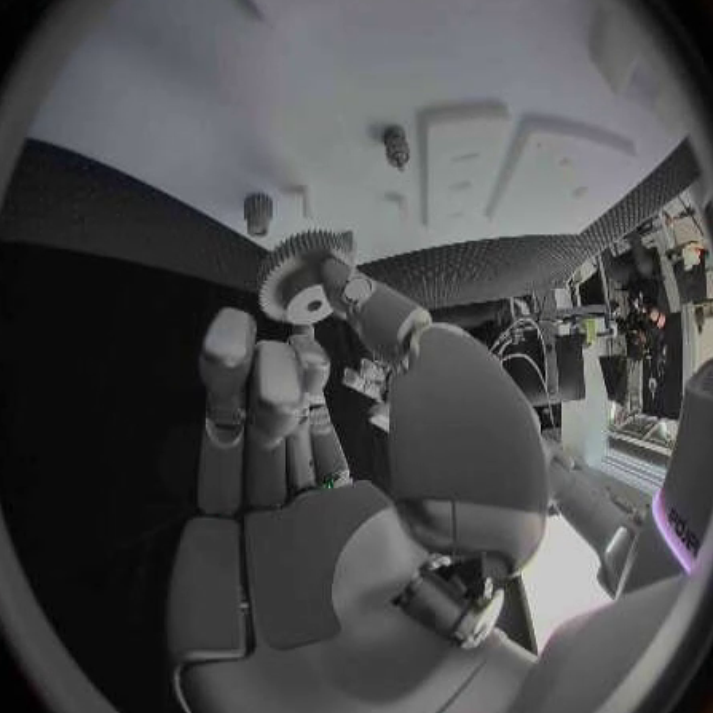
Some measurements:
**From the camera's viewpoint, is the point at (x=423, y=157) closer in than the point at (x=324, y=193)?**
yes

**From the camera's viewpoint, is the point at (x=402, y=211) closer in than the point at (x=220, y=168)?**
no

**From the camera's viewpoint, is the point at (x=445, y=300) closer in than the point at (x=230, y=161)?**
no

**I'd like the distance from the camera to the point at (x=327, y=134). Report lengths in centimetres. Just the number.**
9.8

**what is distance between the point at (x=230, y=161) and the point at (x=327, y=134)
Report lengths in centimetres. Just the number.**
6.0

